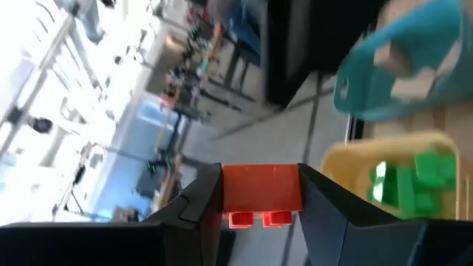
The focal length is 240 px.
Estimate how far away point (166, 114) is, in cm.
405.8
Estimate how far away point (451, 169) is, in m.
0.269
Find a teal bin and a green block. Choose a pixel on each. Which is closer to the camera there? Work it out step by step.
Teal bin: at (424, 33), depth ≈ 39.1 cm
Green block: at (406, 192), depth ≈ 32.4 cm
Depths: 32.4 < 39.1
Closer to the camera: green block
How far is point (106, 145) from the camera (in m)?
3.705
